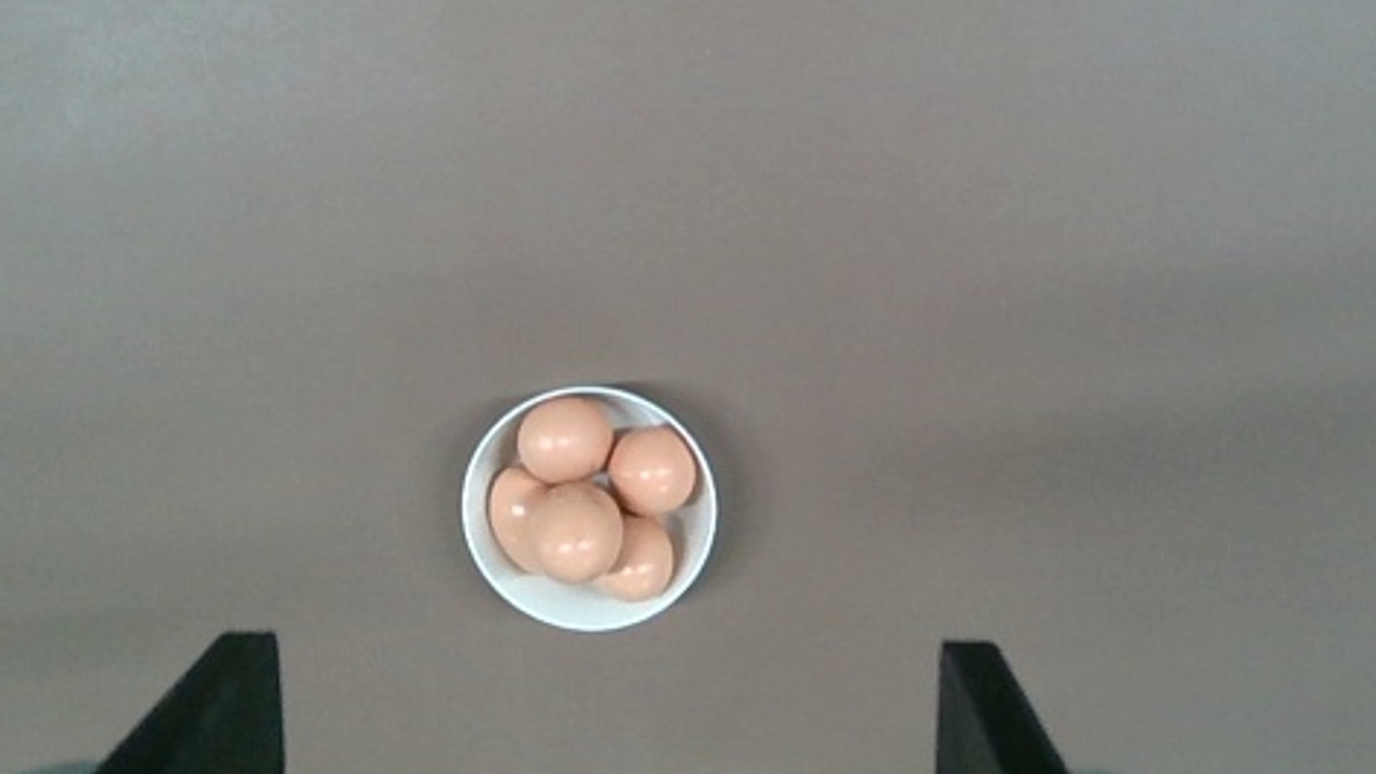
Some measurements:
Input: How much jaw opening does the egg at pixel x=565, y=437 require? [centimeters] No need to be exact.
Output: 4
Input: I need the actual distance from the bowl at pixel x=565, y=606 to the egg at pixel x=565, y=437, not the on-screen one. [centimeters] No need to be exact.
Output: 9
